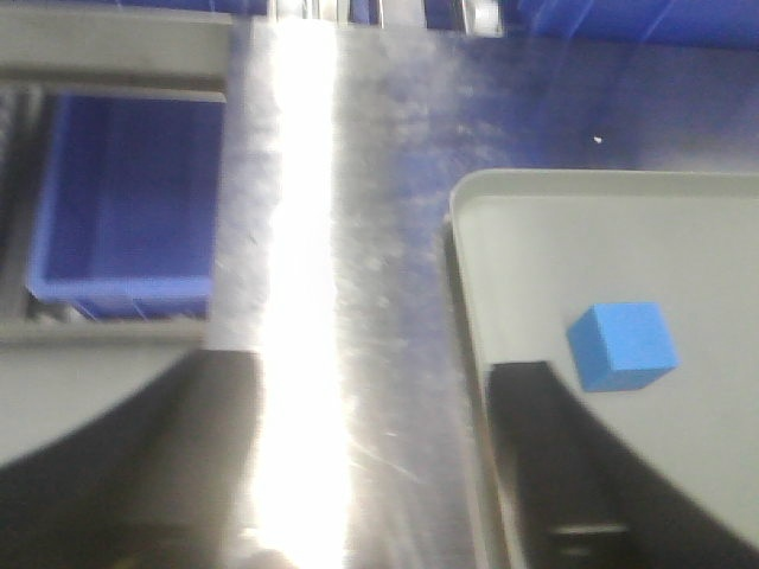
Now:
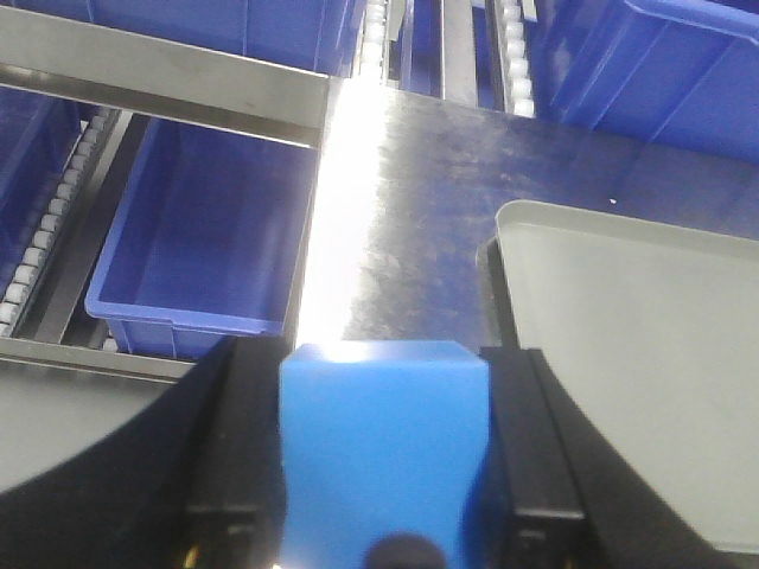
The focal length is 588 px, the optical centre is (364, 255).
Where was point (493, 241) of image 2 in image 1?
[448, 230]
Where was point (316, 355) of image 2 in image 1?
moved
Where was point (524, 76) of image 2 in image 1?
out of view
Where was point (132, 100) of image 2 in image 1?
[5, 69]
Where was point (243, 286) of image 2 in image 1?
[207, 230]
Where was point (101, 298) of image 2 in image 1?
[47, 276]
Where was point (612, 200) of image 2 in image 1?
[596, 139]
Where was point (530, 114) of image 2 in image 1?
[494, 26]
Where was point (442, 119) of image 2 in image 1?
[382, 57]
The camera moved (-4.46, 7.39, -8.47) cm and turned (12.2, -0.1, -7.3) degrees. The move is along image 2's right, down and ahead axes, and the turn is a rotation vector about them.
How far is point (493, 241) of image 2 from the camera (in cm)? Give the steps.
In image 1: (448, 230)
Lens distortion: small
Without the rotation = (448, 230) rotated by (-12.2, 0.1, 7.3) degrees = (445, 367)
Parallax in y = 367 − 241 = 126 px
Pixels from centre = 367 − 255 = 112 px
Depth = (focal length × move down − pixels from centre × move ahead) / parallax = (588 × 7.39 − 112 × (-8.47)) / 126 = (4345.32 − (-948.64)) / 126 = 5293.96 / 126 = 42.0 cm
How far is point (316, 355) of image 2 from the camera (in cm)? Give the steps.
In image 1: it moved, so can't triangulate
Depth ≈ 9.8 cm
